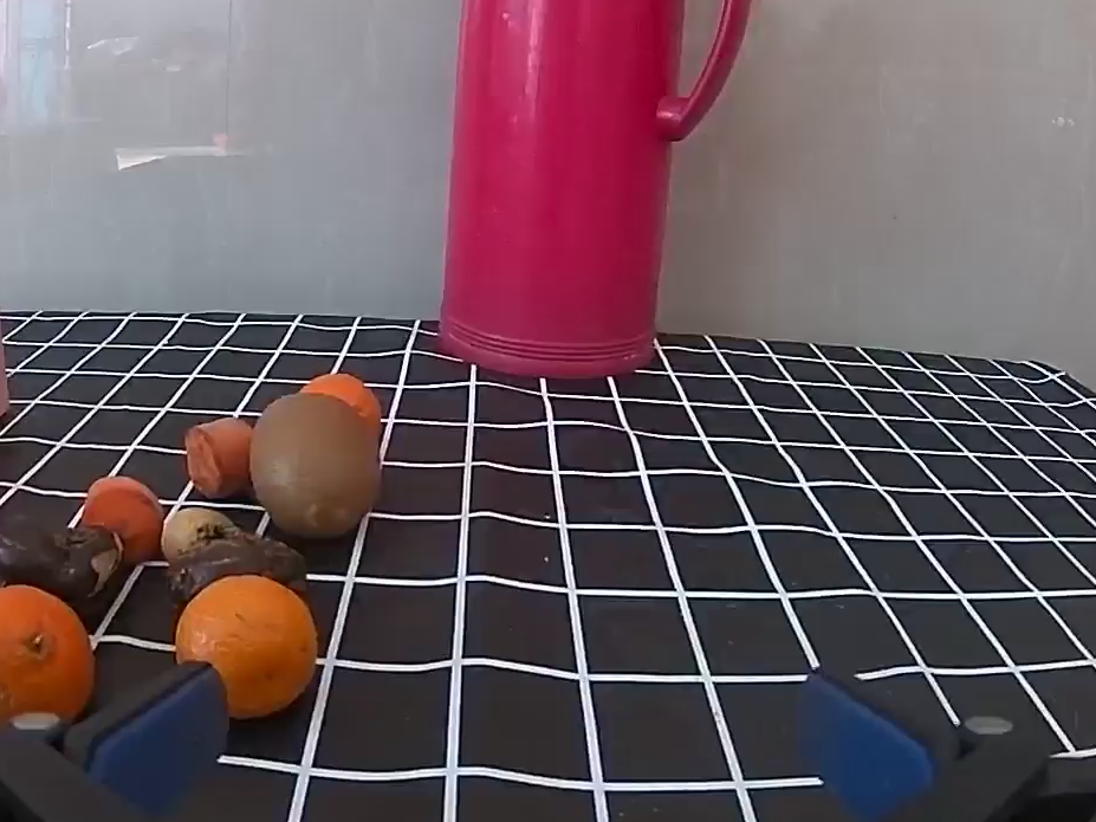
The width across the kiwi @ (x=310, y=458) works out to 5 centimetres.
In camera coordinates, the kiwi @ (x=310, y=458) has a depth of 30 centimetres.
